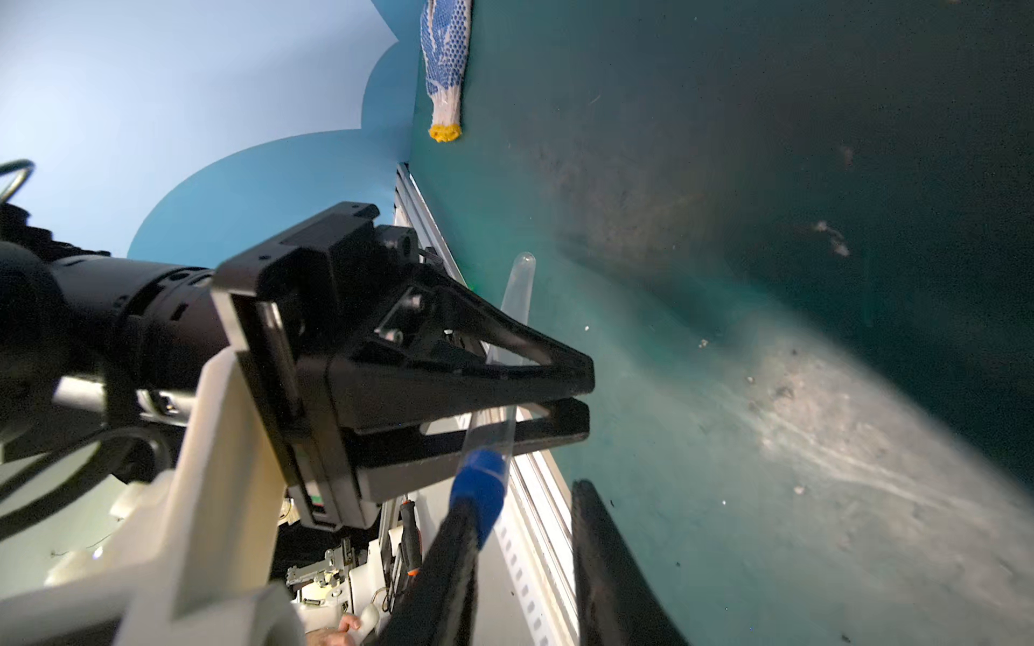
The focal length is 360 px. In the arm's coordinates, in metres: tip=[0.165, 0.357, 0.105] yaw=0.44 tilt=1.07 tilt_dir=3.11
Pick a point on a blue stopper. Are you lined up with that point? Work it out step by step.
Blue stopper: at (481, 476)
Spot straight below the gripper: (520, 508)
Error right in the image ≈ -0.002 m
Error up in the image ≈ 0.009 m
Image right, in the arm's axes = (cos(yaw), sin(yaw)) = (cos(0.44), sin(0.44)) = (0.905, 0.426)
Image up, in the arm's axes = (-sin(yaw), cos(yaw)) = (-0.426, 0.905)
Move = error right × image right + error up × image up = -0.002 × (0.905, 0.426) + 0.009 × (-0.426, 0.905) = (-0.006, 0.007) m
Target = tip + move = (0.165, 0.357) + (-0.006, 0.007) = (0.159, 0.364) m
Length of the move = √((-0.006)² + 0.007²) = 0.009 m
Lined up (within 0.02 m)? 0.009 < 0.02, so yes
